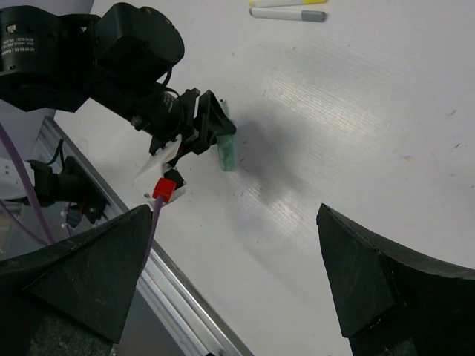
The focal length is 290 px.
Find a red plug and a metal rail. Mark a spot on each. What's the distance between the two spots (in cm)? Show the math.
Red plug: pixel (165, 188), depth ≈ 30.7 cm
Metal rail: pixel (185, 311), depth ≈ 49.1 cm
Offset in the image plane ≈ 21.7 cm
Depth offset = 49.1 − 30.7 = 18.4 cm
Straight-line distance = √(offset in the image plane² + depth offset²) = √(21.7² + 18.4²) = 28.5 cm
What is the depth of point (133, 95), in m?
0.310
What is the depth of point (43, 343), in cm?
7.4
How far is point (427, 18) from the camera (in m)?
0.323
